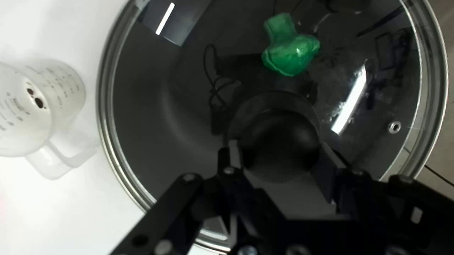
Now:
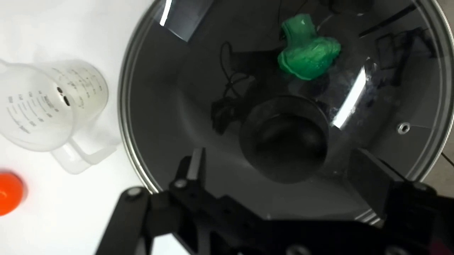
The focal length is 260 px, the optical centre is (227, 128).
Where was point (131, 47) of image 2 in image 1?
[118, 42]
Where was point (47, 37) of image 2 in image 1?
[15, 34]
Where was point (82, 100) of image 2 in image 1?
[60, 100]
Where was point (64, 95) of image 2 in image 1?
[35, 96]
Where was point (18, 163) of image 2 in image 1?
out of view
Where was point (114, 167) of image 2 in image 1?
[92, 172]
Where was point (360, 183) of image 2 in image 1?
on the gripper
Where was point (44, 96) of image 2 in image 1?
[13, 98]
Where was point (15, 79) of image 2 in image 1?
out of view
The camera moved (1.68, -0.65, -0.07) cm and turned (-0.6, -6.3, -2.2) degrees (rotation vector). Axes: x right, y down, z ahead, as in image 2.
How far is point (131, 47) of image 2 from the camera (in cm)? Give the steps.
Same point in image 1: (118, 42)
Lens distortion: small
Corrected for the turn = (118, 42) rotated by (0.6, 6.3, 2.2) degrees = (153, 39)
Disparity in x = 153 - 131 = 22 px
Pixels from centre = 153 - 227 = -74 px
Depth = (focal length · move right - pixels from centre · move ahead) / disparity = (260 · 1.68 - (-74) · (-0.07)) / 22 = (436.8 - 5.18) / 22 = 431.62 / 22 = 19.6 cm
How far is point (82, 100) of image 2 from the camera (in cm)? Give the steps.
Same point in image 1: (60, 100)
Lens distortion: small
Corrected for the turn = (60, 100) rotated by (0.6, 6.3, 2.2) degrees = (99, 94)
Disparity in x = 99 - 82 = 17 px
Pixels from centre = 99 - 227 = -128 px
Depth = (focal length · move right - pixels from centre · move ahead) / disparity = (260 · 1.68 - (-128) · (-0.07)) / 17 = (436.8 - 8.96) / 17 = 427.84 / 17 = 25.2 cm
